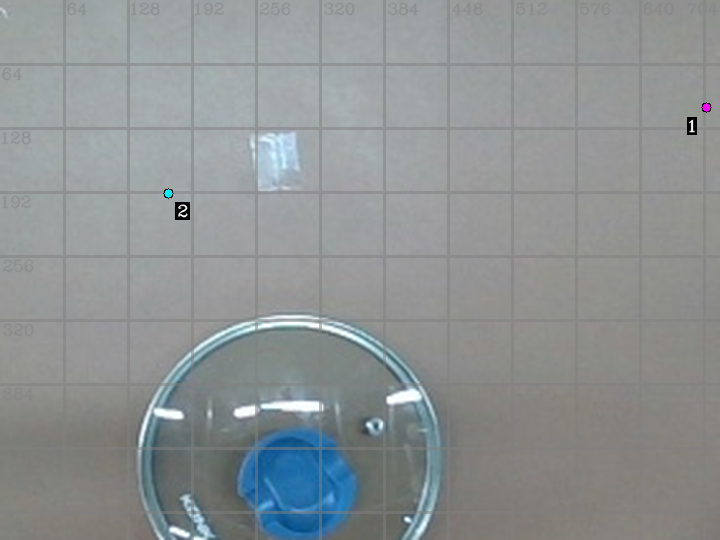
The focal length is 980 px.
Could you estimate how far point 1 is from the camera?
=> It's about 57.4 centimeters away.
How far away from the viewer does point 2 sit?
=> 53.5 centimeters, roughly.
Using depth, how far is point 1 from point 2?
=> It comes to 30.2 centimeters.
